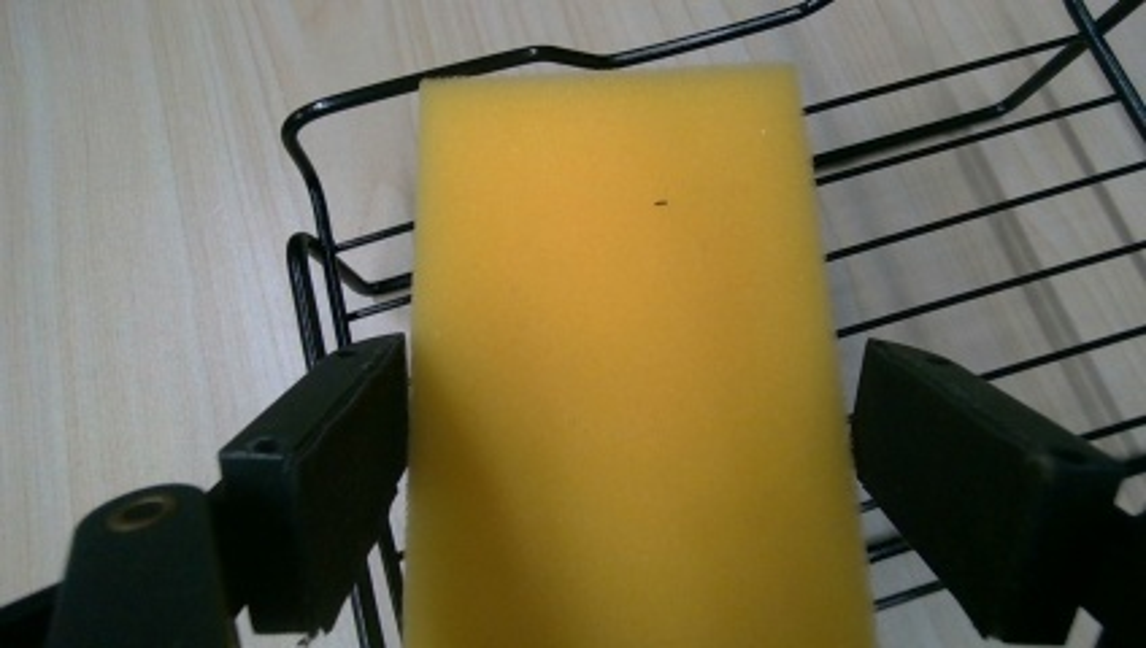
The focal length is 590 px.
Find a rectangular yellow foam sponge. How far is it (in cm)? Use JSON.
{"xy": [641, 328], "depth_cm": 9.5}
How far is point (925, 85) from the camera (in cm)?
17.8
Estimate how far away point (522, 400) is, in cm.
8.5
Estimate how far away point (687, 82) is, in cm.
10.3
